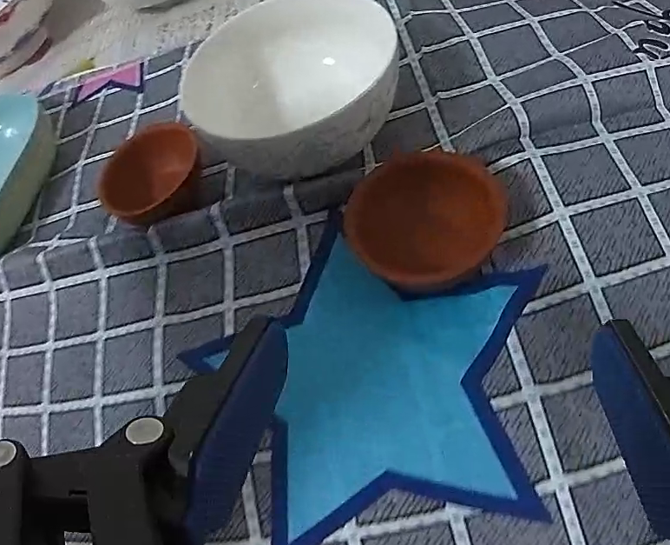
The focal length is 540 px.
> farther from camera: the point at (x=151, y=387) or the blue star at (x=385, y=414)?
the point at (x=151, y=387)
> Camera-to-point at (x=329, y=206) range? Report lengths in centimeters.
27.9 centimeters
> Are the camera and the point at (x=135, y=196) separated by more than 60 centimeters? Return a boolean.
false
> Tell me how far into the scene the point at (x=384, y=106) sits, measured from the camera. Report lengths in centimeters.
26.1 centimeters
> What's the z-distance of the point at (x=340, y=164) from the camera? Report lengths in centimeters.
29.3 centimeters
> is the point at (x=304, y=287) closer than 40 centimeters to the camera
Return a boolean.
true
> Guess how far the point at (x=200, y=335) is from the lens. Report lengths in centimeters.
26.8 centimeters
